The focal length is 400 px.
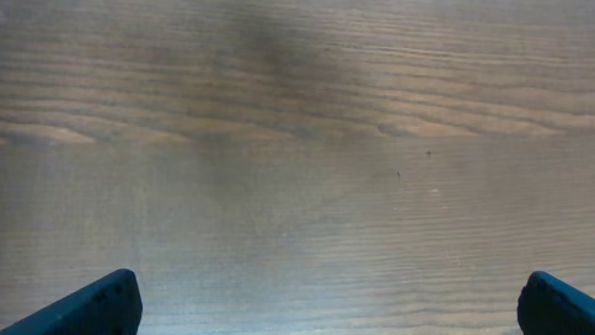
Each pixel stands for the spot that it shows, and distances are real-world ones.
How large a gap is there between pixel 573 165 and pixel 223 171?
1.156ft

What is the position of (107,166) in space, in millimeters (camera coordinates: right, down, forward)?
(-150, -1, 330)

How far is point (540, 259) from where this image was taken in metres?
0.36

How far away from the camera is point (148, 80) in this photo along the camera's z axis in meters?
0.35

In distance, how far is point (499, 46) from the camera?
0.41 metres

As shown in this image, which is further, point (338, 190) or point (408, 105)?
point (408, 105)

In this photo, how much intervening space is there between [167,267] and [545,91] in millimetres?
409

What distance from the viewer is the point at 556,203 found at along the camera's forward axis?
38.0cm

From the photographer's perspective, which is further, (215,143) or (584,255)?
(584,255)

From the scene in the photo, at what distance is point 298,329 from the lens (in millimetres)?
324

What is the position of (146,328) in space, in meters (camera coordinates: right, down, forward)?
(-0.111, 0.119, 0.310)

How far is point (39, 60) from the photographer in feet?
1.12

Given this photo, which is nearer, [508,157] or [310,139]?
[310,139]

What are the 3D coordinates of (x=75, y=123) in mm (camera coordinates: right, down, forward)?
(-178, -36, 334)

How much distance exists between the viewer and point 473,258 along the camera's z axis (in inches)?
14.03

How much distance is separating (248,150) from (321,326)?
15.7 cm

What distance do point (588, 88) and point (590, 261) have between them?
0.19 meters

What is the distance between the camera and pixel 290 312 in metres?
0.33

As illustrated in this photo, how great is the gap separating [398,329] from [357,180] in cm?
13.0

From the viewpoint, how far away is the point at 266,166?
13.69 inches

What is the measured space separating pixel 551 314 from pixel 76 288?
1.047 ft
